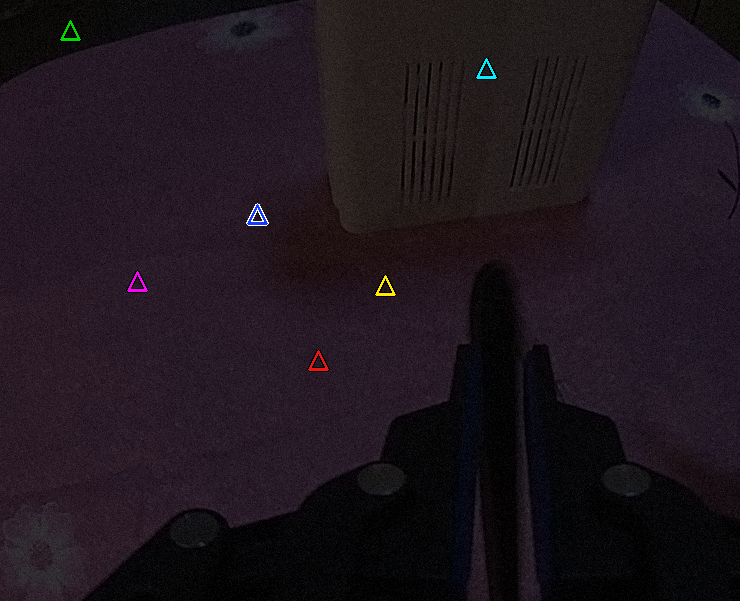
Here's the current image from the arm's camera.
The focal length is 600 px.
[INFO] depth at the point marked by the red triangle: 250 millimetres
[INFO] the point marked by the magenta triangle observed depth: 276 millimetres
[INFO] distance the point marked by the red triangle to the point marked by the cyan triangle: 137 millimetres
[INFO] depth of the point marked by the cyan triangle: 219 millimetres
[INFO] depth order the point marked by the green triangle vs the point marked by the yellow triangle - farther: the point marked by the green triangle
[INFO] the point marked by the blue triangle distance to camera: 301 millimetres
